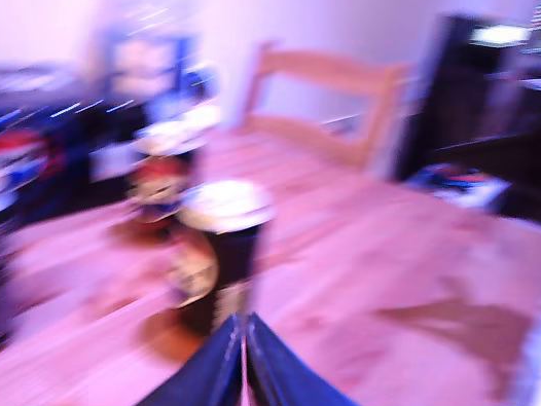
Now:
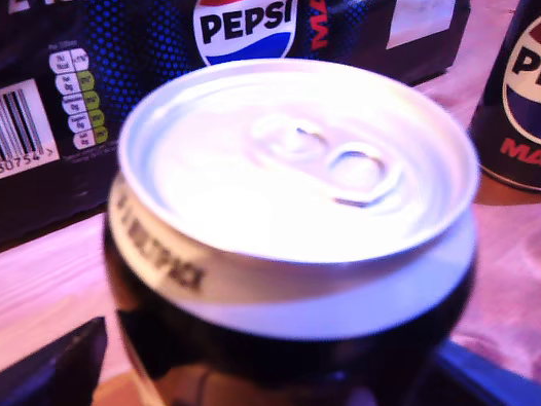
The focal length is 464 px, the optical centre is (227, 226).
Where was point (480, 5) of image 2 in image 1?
hidden
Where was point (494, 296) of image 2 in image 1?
[109, 279]
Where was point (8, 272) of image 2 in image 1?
out of view
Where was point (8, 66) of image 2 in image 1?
out of view
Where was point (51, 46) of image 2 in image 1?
out of view
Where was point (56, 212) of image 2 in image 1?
out of view
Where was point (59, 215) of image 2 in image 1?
out of view
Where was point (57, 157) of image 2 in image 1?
out of view
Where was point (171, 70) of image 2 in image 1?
out of view
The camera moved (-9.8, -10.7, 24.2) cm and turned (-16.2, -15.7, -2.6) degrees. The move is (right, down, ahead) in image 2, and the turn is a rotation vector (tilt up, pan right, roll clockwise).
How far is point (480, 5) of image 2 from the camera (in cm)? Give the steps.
Match in image 1: hidden, so can't triangulate
Depth by eye ≈ 45.0 cm
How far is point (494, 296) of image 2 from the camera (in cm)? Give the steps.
Match in image 1: (109, 279)
Lens distortion: small
With the camera's turn undone = (109, 279) rotated by (16.2, 15.7, 2.6) degrees = (240, 144)
Disparity in x = 240 − 494 = -254 px
Pixels from centre = 240 − 227 = 13 px
Depth = (focal length × move right − pixels from centre × move ahead) ÷ disparity = (464 × (-9.8) − 13 × 24.2) ÷ (-254) = (-4547.2 − 314.6) ÷ (-254) = -4861.8 ÷ (-254) = 19.1 cm
